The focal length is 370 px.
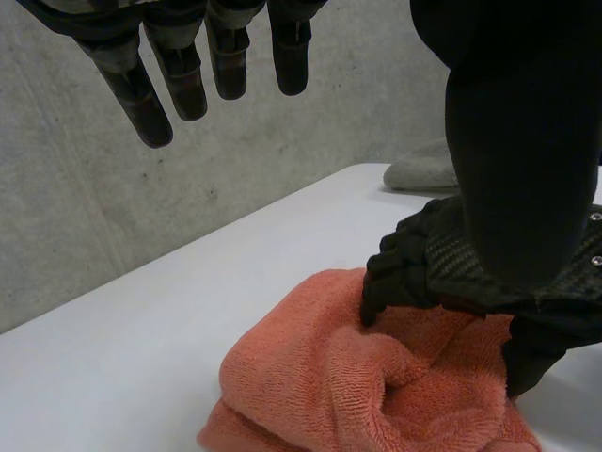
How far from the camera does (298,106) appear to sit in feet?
2.848

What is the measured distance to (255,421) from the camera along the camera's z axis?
0.871 ft

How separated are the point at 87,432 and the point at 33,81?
49.5 cm

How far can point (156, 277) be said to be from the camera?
0.615 meters

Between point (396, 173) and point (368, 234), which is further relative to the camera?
point (396, 173)

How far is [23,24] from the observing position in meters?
0.521

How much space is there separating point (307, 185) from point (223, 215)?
0.794 feet

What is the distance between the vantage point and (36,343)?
504 millimetres

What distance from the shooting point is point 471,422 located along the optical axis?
0.721ft

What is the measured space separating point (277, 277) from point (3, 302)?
1.386ft

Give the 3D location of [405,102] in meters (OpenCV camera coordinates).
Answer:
(0.321, -0.392, 1.136)

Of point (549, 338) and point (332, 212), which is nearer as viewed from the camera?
point (549, 338)

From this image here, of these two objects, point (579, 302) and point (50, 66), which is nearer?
point (579, 302)

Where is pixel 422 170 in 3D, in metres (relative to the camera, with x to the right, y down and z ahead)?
(0.216, -0.104, 0.658)

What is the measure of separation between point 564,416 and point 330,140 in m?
0.797

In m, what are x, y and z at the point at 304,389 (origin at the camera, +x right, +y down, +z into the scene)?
(0.002, 0.107, 0.245)

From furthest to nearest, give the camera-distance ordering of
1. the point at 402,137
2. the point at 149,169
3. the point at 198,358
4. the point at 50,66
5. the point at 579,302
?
the point at 402,137 → the point at 149,169 → the point at 50,66 → the point at 198,358 → the point at 579,302

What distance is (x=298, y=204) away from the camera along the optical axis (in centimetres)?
79.9

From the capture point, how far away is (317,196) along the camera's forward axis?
2.707 feet

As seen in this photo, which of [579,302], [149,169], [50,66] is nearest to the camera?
[579,302]

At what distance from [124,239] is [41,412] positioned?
33.8cm

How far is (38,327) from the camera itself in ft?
1.796

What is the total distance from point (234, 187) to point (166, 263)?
219 mm
